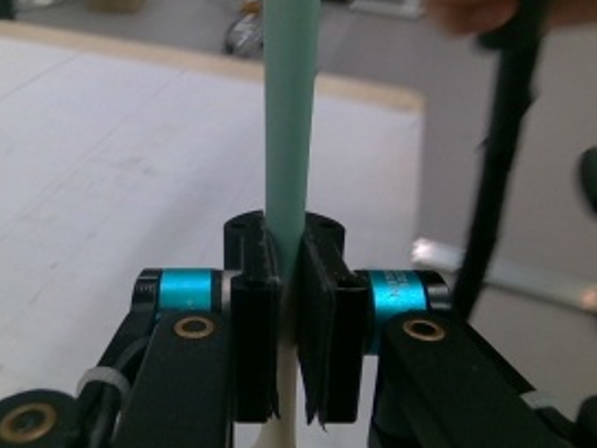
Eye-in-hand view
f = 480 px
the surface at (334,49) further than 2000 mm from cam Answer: yes
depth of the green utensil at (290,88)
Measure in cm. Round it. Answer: 8 cm
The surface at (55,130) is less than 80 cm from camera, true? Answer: yes
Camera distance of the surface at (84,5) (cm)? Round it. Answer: 276 cm
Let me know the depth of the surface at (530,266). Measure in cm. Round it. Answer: 137 cm
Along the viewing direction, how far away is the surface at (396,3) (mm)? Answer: 3337 mm
